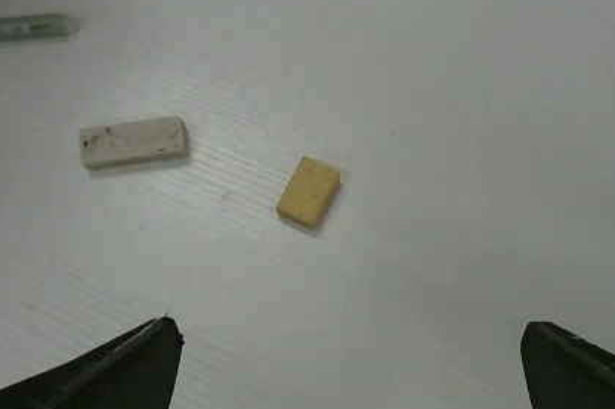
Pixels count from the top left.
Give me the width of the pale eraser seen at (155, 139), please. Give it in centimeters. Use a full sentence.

The real width of the pale eraser seen at (155, 139) is roughly 2.1 centimeters.

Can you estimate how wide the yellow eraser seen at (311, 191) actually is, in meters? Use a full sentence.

The width across the yellow eraser seen at (311, 191) works out to 0.024 meters.

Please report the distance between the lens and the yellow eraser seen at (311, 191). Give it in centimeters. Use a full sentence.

The yellow eraser seen at (311, 191) has a depth from the camera of 29.9 centimeters.

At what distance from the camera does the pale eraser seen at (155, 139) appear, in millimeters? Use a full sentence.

Measured from the camera, the pale eraser seen at (155, 139) is 303 millimeters away.

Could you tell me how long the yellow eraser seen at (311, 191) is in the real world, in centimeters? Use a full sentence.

Physically, the yellow eraser seen at (311, 191) is about 3.4 centimeters in length.

